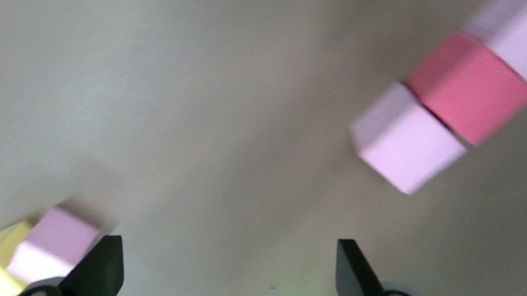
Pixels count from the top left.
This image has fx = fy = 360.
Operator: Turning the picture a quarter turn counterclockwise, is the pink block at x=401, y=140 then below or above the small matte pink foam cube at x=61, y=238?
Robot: above
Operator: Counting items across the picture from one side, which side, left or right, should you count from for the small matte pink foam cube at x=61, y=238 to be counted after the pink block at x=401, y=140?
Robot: right
